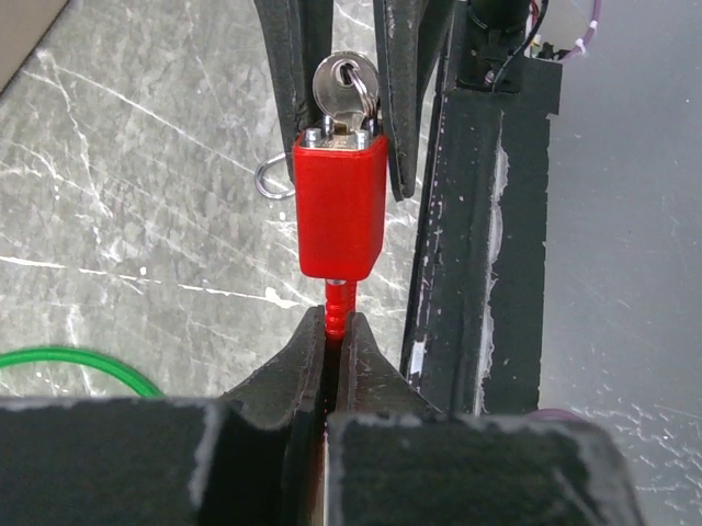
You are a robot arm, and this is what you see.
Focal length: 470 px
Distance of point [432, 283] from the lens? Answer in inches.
17.8 inches.

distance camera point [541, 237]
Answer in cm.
46.1 centimeters.

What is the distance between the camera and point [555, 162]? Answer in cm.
48.4 centimeters.

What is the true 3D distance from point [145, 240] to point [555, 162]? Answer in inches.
16.6 inches.

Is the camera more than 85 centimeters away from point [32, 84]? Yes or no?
No.

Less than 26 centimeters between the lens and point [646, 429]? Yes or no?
No.

